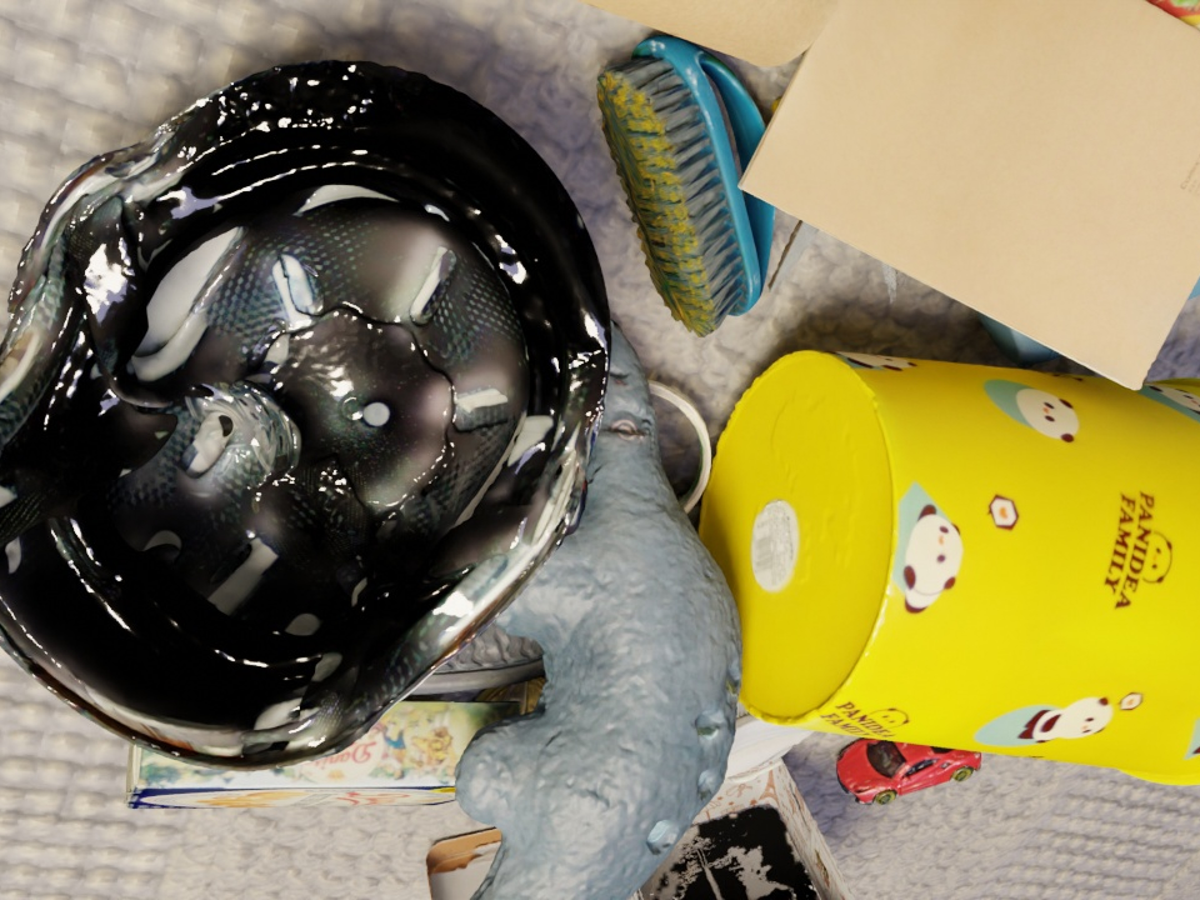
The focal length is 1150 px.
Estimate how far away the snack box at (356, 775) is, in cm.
61.5
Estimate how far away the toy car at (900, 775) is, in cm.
84.1
